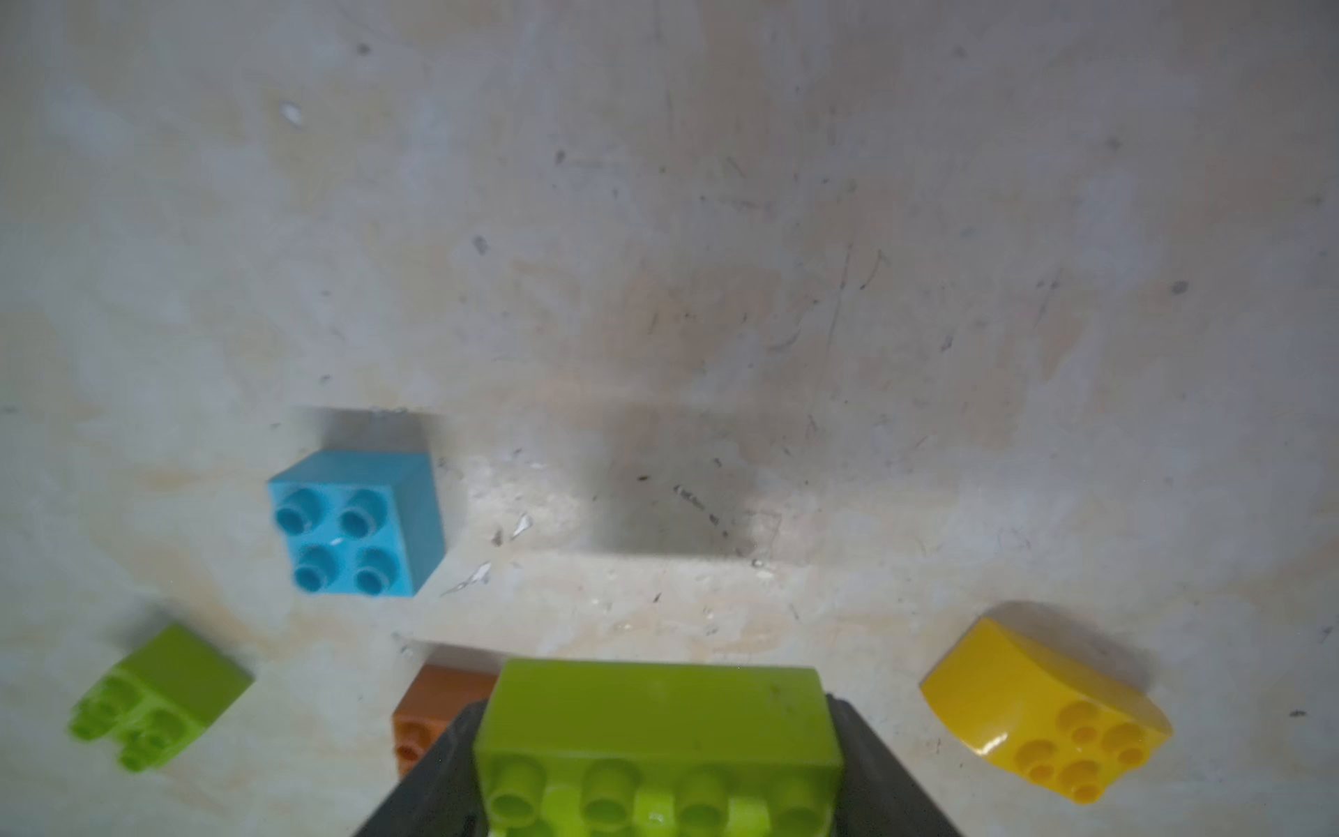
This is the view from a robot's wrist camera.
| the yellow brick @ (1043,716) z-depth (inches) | 5.2 |
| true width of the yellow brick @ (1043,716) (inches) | 1.4 |
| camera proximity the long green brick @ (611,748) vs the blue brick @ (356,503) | long green brick |
